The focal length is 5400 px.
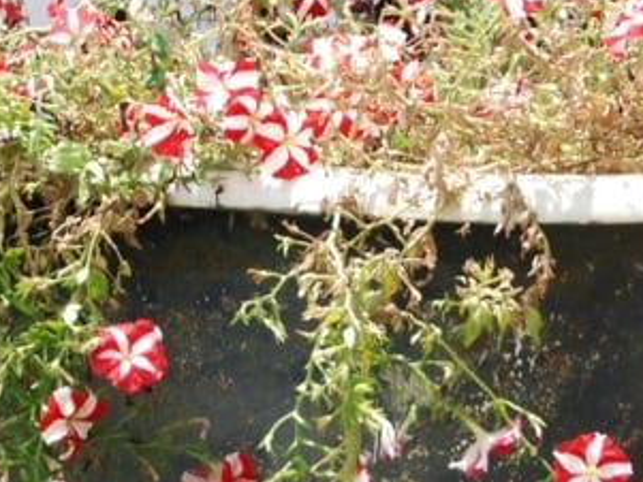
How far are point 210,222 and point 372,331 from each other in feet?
1.34

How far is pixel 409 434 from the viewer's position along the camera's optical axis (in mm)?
5137

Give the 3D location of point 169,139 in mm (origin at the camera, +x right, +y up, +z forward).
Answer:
(-138, 92, 4917)

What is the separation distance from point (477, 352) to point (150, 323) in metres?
0.31

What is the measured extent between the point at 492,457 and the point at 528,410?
0.07 meters

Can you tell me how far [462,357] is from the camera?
5.06 meters

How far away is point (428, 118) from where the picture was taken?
526 cm

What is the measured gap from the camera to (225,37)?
226 inches

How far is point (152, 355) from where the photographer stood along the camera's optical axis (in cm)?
486

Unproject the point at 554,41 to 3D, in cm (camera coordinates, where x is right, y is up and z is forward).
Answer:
(23, 20, 535)

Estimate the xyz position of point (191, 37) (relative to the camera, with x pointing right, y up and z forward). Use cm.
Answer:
(-14, 21, 561)

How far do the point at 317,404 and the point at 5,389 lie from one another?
0.30 meters

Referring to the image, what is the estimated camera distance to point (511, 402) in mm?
5086

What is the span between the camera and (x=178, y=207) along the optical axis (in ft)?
17.0

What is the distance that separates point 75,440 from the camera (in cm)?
514

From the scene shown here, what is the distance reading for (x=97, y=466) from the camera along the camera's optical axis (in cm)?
543

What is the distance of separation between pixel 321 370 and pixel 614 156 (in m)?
0.35

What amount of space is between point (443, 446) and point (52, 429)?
1.28 feet
